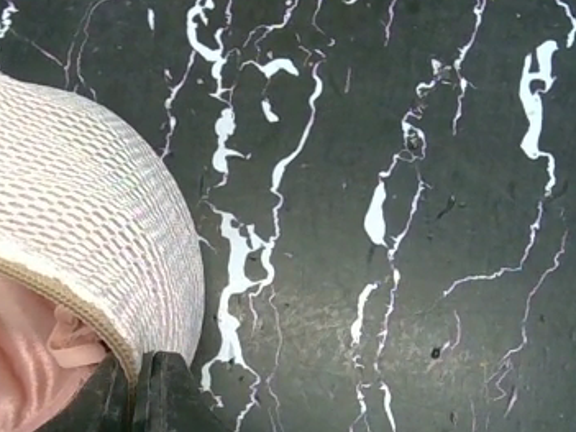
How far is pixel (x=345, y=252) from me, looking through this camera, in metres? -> 0.301 metres.
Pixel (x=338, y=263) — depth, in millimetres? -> 300 millimetres.
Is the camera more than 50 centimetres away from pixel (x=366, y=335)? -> No.
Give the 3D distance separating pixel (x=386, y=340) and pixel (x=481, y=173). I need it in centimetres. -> 8.0 centimetres.
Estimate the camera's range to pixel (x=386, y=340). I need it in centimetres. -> 29.3 centimetres.
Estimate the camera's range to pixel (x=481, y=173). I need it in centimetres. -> 31.2 centimetres.
